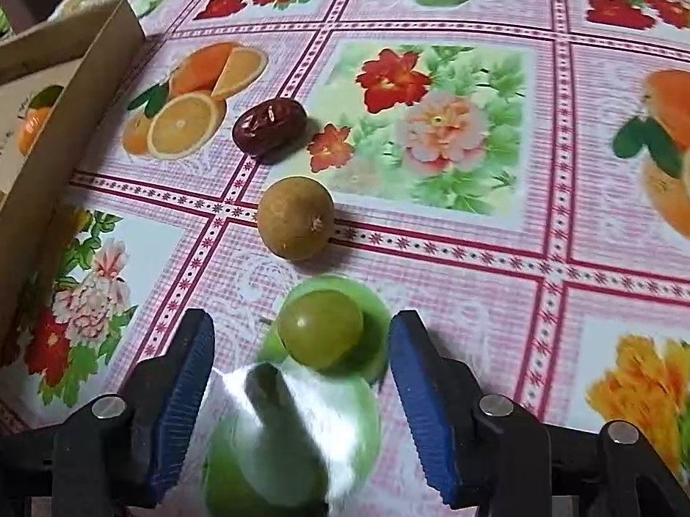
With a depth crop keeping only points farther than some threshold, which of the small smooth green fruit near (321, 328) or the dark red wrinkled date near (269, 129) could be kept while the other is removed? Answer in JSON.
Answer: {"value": "the dark red wrinkled date"}
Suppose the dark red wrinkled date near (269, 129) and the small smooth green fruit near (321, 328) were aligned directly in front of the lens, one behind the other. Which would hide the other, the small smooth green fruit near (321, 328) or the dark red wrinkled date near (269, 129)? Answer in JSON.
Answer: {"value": "the small smooth green fruit"}
